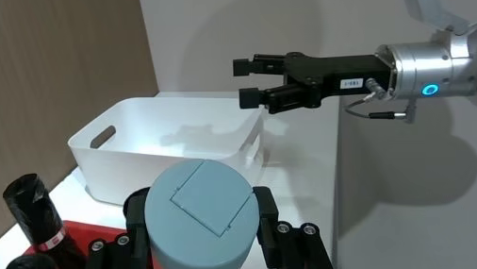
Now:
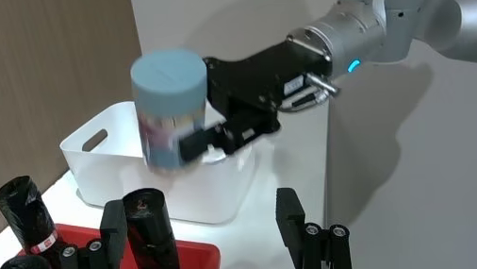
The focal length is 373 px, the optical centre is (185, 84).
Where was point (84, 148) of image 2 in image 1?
[92, 145]
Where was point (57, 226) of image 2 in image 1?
[65, 224]
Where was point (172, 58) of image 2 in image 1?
moved
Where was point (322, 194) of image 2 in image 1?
[332, 191]
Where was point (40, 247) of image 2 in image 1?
[47, 245]
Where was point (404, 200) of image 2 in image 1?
[417, 196]
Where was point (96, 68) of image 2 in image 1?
[104, 65]
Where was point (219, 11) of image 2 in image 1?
[226, 6]
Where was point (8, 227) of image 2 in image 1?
[16, 225]
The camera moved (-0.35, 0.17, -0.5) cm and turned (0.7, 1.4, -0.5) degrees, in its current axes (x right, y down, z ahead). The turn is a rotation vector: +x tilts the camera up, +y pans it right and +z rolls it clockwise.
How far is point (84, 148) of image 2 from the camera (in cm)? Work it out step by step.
In image 1: (92, 145)
Lens distortion: small
Without the rotation = (92, 145) rotated by (-0.7, -1.4, 0.5) degrees = (81, 149)
Disparity in x = 81 - 84 = -3 px, too small to triangulate
Depth by eye ~ 79.7 cm
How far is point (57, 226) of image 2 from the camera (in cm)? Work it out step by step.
In image 1: (65, 224)
Lens distortion: small
Without the rotation = (65, 224) rotated by (-0.7, -1.4, 0.5) degrees = (53, 229)
Disparity in x = 53 - 57 = -4 px, too small to triangulate
Depth by eye ~ 48.0 cm
